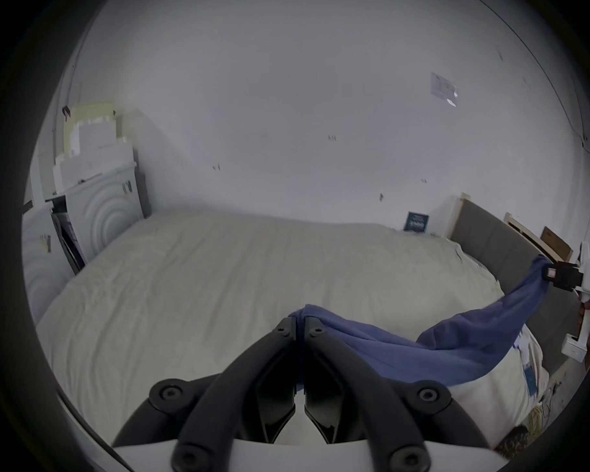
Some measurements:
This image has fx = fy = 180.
Query: the depth at the surface at (305, 182)?
[A] 2167mm
[B] 988mm
[C] 4756mm
Result: B
Query: Estimate depth: the surface at (363, 283).
[A] 588mm
[B] 869mm
Result: A
Query: Which one is less deep in the scene, the surface at (266, 215) or the surface at (202, 287)?
[A] the surface at (266, 215)
[B] the surface at (202, 287)
Result: B
Query: How far is the surface at (175, 110) from where the picture was taken?
[A] 794mm
[B] 2444mm
[C] 1393mm
Result: A
Query: please estimate depth for the surface at (365, 286)
[A] 2244mm
[B] 1134mm
[C] 290mm
[D] 573mm
Result: D
Query: What's the 3D distance the surface at (400, 245) to the surface at (175, 110)?
[A] 782mm
[B] 1518mm
Result: B
Query: Depth to the surface at (400, 245), please.
[A] 836mm
[B] 1279mm
Result: A
Query: Please determine how far apart the surface at (266, 215) and the surface at (202, 287) are.
[A] 1361mm
[B] 641mm
[C] 934mm
Result: B
